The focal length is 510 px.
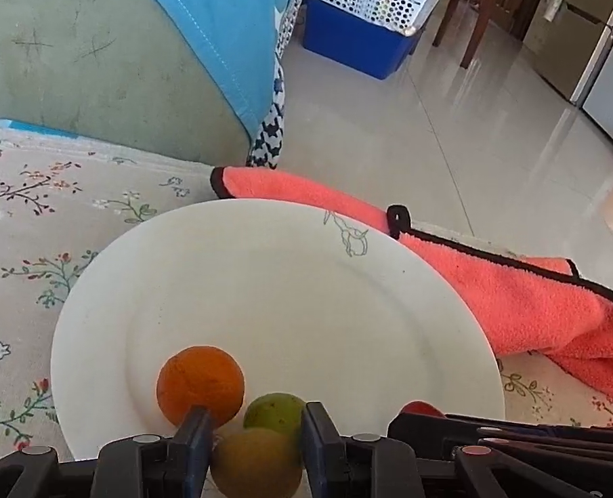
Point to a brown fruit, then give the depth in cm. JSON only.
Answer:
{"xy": [257, 471], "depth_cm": 13.3}

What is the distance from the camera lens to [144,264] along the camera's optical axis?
242 mm

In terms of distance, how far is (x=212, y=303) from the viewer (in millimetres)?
244

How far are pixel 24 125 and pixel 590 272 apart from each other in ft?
4.252

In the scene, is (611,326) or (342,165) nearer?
(611,326)

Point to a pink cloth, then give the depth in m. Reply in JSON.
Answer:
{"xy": [517, 295], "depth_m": 0.278}

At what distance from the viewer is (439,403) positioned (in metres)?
0.227

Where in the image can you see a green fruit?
(275, 412)

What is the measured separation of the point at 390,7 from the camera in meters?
1.547

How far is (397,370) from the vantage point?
241 millimetres

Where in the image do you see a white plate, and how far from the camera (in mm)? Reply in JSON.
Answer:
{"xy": [328, 288], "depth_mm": 271}

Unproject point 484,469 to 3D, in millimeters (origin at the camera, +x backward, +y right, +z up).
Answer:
(-88, 36, -42)

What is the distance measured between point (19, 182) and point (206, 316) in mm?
164

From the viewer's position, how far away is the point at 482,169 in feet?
4.576

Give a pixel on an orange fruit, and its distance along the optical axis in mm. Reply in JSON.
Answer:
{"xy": [200, 385], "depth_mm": 172}

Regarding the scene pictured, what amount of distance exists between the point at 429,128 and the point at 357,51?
426mm

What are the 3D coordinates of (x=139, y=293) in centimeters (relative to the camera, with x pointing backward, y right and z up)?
(-23.0, -7.9, -2.1)

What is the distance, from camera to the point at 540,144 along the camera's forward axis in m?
1.826

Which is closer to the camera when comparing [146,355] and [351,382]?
[146,355]

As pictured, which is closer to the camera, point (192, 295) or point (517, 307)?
point (192, 295)

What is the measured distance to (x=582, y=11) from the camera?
2653 mm

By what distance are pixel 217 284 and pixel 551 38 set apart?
3.582m
